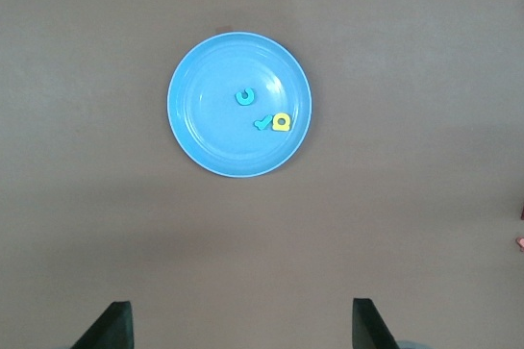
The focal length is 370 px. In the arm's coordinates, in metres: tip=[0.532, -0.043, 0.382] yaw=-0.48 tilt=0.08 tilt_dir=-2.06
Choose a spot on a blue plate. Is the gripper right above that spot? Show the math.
Blue plate: pixel (214, 129)
Going straight down, the gripper lands at: (261, 168)
Error right in the image ~ -0.065 m
Error up in the image ~ 0.056 m
Image right, in the arm's axes = (cos(yaw), sin(yaw)) = (cos(-0.48), sin(-0.48)) = (0.887, -0.462)
Image up, in the arm's axes = (-sin(yaw), cos(yaw)) = (0.462, 0.887)
Move = error right * image right + error up * image up = -0.065 * (0.887, -0.462) + 0.056 * (0.462, 0.887) = (-0.032, 0.080) m
New position = tip + move = (0.532, -0.043) + (-0.032, 0.080) = (0.500, 0.037) m
Length of the move = sqrt((-0.032)**2 + 0.080**2) = 0.086 m
Lined up (within 0.02 m)? 0.086 >= 0.02, so no
